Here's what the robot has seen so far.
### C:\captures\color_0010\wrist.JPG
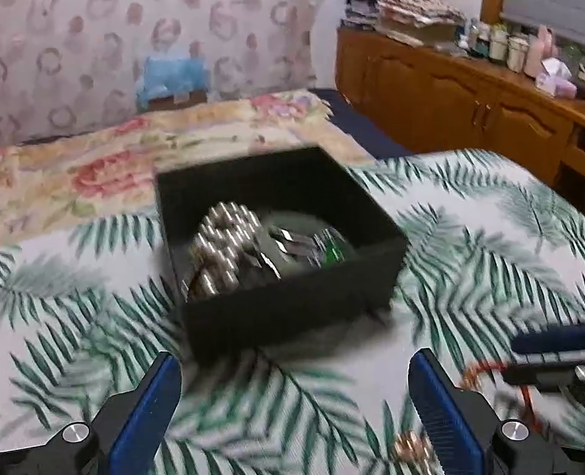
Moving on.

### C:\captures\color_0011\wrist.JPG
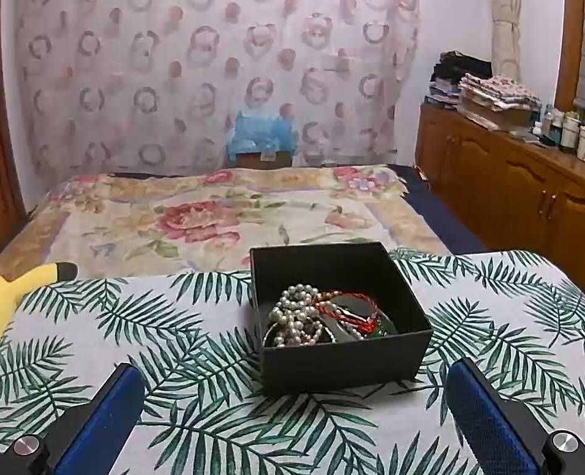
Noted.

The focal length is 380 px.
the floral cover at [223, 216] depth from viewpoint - 118.4 centimeters
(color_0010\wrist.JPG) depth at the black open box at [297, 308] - 19.8 centimeters
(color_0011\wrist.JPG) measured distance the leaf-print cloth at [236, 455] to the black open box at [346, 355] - 10.6 centimeters
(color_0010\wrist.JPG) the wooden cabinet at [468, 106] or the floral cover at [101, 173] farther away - the wooden cabinet
